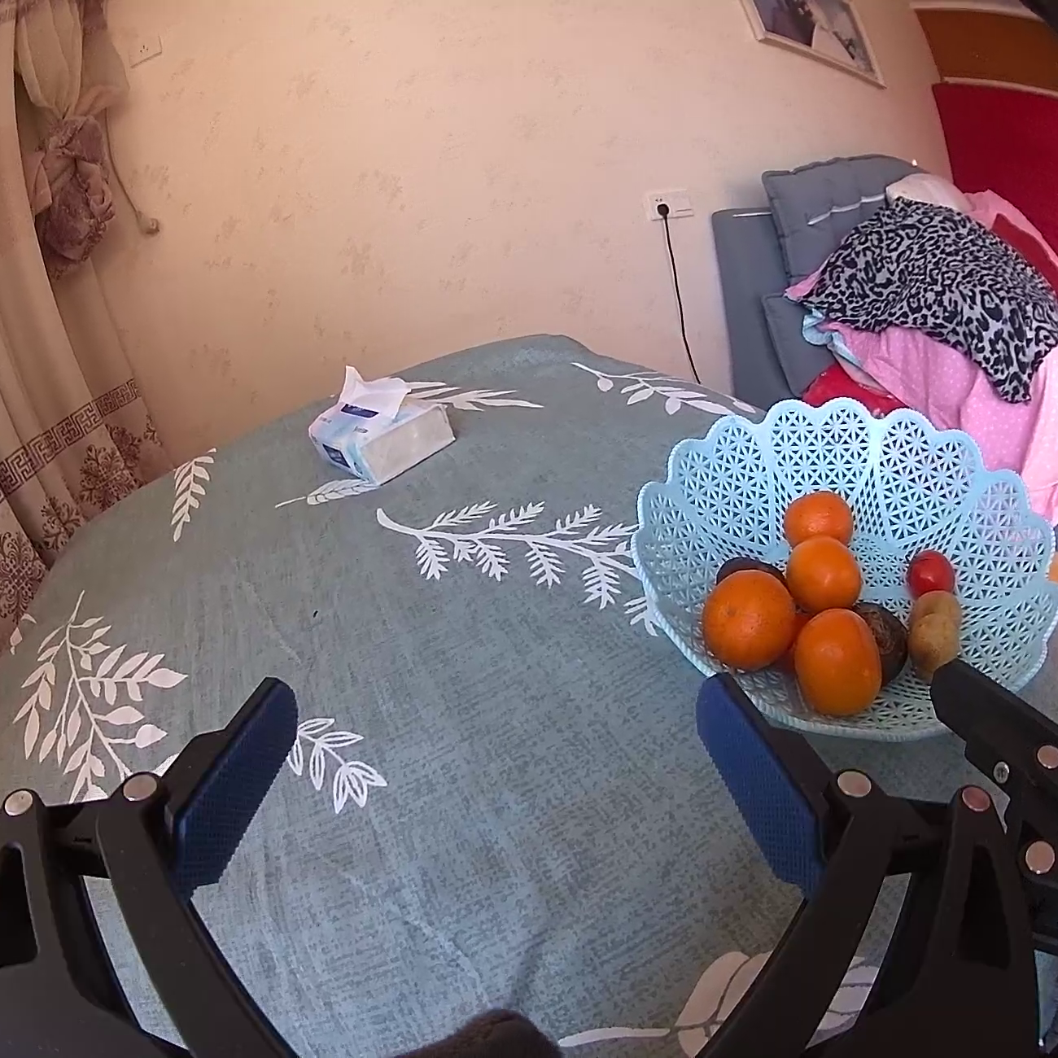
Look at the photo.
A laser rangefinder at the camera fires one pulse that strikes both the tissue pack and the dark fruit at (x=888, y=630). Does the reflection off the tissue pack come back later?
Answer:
yes
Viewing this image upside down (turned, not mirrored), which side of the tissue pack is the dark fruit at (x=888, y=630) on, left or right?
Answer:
left
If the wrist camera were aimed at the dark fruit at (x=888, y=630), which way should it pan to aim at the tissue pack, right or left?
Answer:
left
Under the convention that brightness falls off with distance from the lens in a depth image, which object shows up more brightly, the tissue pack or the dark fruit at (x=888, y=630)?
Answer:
the dark fruit
